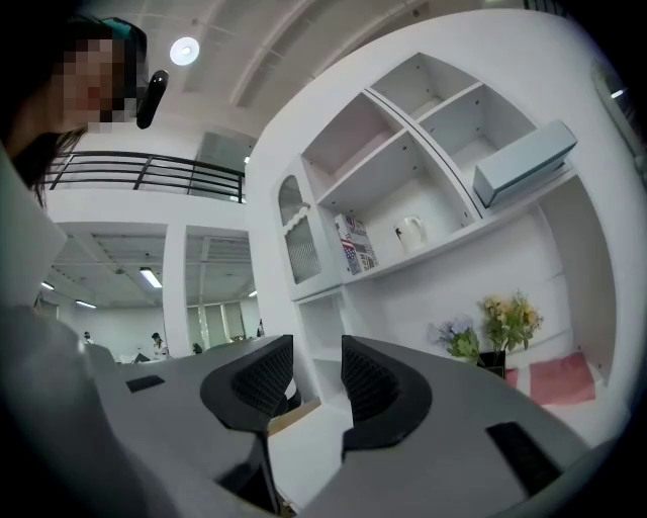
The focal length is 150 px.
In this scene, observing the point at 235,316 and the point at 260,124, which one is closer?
the point at 260,124

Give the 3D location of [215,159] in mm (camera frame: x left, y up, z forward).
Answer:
(2689, 2550, 3020)

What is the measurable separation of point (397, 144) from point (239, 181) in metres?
2.801

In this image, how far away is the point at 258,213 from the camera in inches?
67.12

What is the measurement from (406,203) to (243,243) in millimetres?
2425

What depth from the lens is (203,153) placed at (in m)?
2.738

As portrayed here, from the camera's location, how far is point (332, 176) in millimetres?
807

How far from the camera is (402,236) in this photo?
0.393m

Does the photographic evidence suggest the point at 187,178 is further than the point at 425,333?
Yes

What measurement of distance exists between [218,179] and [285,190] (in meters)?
2.384

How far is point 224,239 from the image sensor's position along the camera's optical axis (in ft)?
6.555

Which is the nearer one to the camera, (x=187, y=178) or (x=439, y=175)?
(x=439, y=175)

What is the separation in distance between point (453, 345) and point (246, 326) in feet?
23.226

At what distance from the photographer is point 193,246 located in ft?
6.337

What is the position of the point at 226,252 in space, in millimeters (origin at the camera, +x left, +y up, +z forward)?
(1659, 122, 2435)

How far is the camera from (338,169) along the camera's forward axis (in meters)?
0.808

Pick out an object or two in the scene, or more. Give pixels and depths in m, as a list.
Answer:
- cup (409, 233): 0.373 m

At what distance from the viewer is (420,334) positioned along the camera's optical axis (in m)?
0.516
